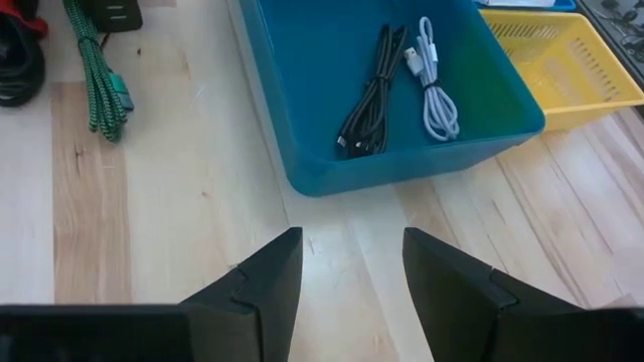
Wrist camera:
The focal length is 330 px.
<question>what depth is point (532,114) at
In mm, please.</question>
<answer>238</answer>
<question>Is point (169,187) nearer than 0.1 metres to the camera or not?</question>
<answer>Nope.</answer>
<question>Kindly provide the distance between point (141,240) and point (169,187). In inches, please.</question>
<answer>1.5</answer>
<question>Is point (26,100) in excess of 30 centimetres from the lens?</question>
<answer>Nope.</answer>
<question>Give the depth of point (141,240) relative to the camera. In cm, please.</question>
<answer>19.6</answer>
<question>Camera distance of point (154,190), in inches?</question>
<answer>8.3</answer>
